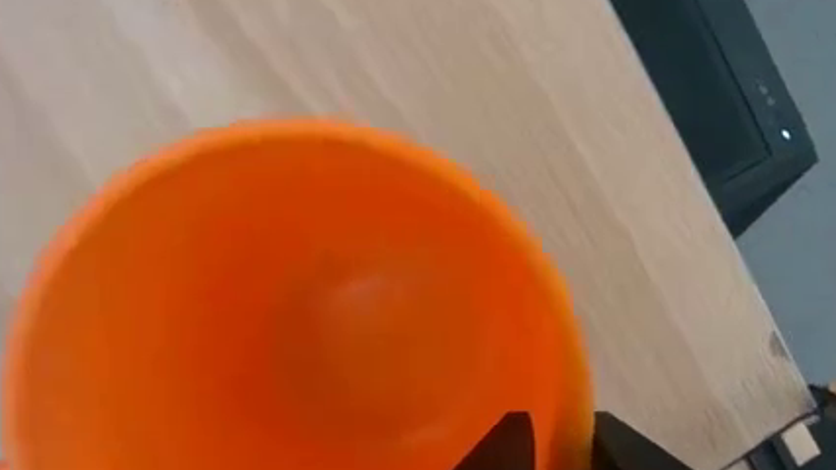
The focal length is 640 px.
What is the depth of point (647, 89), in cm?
19.5
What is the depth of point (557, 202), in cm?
19.6
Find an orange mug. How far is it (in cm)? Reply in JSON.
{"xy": [296, 320], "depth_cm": 13.5}
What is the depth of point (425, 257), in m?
0.130
